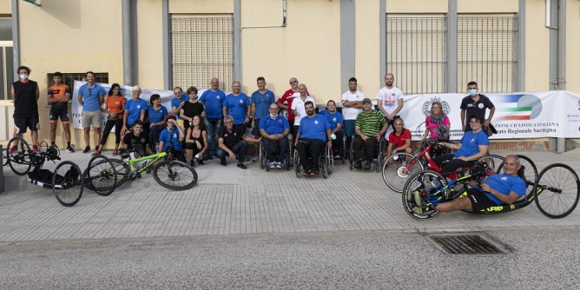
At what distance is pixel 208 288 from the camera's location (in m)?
4.93

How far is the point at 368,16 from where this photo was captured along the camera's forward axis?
13.7 m

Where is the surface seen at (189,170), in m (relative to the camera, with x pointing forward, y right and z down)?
(9.80, -1.84, 0.47)

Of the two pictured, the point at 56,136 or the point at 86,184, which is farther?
the point at 56,136

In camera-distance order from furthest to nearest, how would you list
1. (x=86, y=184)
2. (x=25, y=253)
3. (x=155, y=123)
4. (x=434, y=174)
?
(x=155, y=123) → (x=86, y=184) → (x=434, y=174) → (x=25, y=253)

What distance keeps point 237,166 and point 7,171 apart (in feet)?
15.5

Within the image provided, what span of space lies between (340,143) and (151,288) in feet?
25.0

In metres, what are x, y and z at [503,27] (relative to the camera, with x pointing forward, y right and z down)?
(14.12, 5.64, -3.11)

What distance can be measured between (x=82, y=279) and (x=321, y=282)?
2371mm

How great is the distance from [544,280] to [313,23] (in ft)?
32.0

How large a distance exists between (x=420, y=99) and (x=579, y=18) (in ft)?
16.3

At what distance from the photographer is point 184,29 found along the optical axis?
13703 millimetres

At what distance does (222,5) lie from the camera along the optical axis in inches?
534

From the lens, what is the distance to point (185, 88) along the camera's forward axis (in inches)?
545

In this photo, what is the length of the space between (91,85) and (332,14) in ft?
20.2

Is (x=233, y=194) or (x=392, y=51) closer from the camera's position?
(x=233, y=194)

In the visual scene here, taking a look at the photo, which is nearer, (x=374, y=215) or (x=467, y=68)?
(x=374, y=215)

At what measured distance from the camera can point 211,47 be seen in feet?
45.2

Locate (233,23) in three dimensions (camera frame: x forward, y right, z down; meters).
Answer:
(13.66, -1.46, -3.10)

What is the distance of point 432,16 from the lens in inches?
551

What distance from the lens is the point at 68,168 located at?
8.70 m

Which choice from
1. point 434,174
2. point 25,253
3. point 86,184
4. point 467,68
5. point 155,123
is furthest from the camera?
point 467,68

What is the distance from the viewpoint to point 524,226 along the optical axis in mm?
7129
